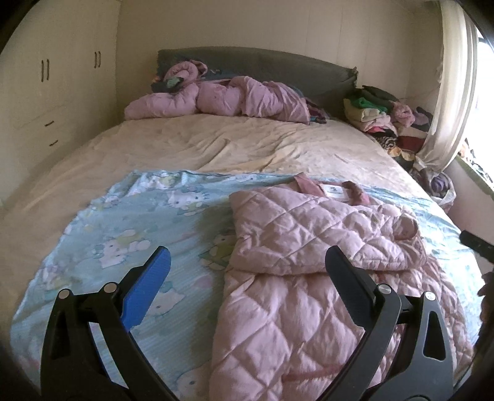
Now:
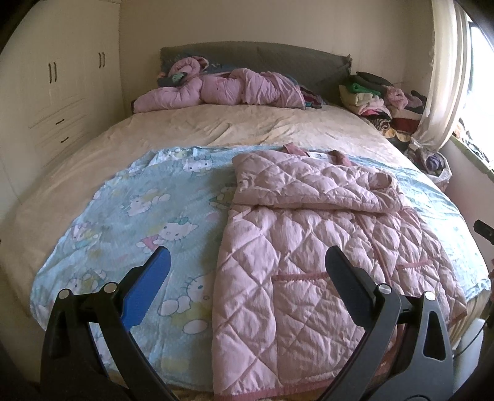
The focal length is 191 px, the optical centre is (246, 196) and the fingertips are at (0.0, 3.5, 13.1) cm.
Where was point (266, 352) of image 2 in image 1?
out of view
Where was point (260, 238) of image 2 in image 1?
[268, 327]
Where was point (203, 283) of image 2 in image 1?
[195, 378]
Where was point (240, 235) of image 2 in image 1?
[241, 326]
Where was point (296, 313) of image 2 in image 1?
out of view
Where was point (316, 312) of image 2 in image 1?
out of view
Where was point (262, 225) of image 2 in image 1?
[270, 307]
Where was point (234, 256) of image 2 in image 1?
[234, 354]
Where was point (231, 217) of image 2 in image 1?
[229, 289]
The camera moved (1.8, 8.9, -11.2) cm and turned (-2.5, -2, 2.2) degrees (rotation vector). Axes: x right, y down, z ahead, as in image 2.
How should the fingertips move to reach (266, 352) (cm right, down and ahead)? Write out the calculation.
Match in image 1: out of view, so can't triangulate
Depth ≈ 18.3 cm
Right of the camera ≈ 2.6 cm
Down from the camera ≈ 20.2 cm
From the fingertips = (right, down, depth) - fingertips = (2.6, 20.2, 18.3) - (0.0, 3.5, 13.1) = (2.6, 16.7, 5.2) cm
If I closed now, would that point be between the fingertips? no
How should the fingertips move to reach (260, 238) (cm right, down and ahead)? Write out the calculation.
Match in image 1: (268, 327)
Lens distortion: too large to triangulate
Depth ≈ 32.2 cm
Right of the camera = (x - centre x) * depth / focal length = (260 - 246) * 32.2 / 191 = 2.4 cm
Down from the camera = (y - centre y) * depth / focal length = (238 - 196) * 32.2 / 191 = 7.1 cm
From the fingertips = (right, down, depth) - fingertips = (2.4, 7.1, 32.2) - (0.0, 3.5, 13.1) = (2.4, 3.6, 19.1) cm
If I closed now, would that point be between the fingertips? no
